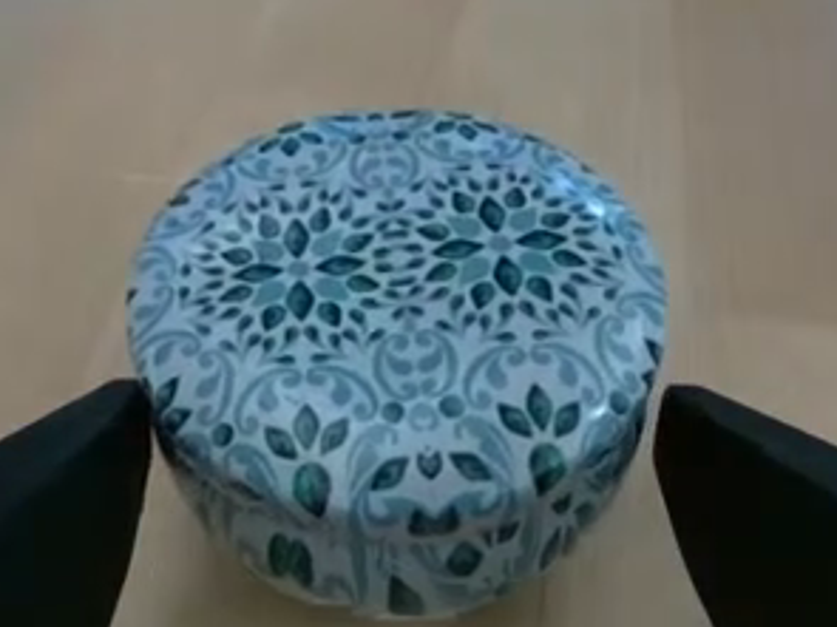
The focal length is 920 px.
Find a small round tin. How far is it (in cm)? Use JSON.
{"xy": [390, 336], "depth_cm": 9.7}
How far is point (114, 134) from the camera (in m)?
0.19
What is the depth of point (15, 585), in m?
0.07
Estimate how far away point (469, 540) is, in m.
0.09
